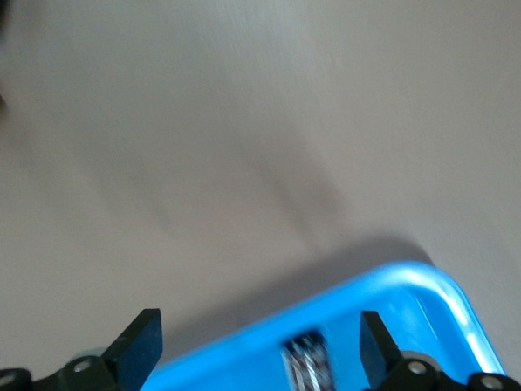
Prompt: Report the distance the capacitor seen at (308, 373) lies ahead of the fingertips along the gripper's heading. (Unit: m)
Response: 0.038 m

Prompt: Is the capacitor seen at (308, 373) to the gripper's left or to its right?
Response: right

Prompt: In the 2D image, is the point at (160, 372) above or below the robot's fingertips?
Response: below

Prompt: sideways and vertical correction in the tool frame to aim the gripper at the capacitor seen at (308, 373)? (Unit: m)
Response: 0.026 m right, 0.047 m down

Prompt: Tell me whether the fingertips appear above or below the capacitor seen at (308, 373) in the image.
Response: above

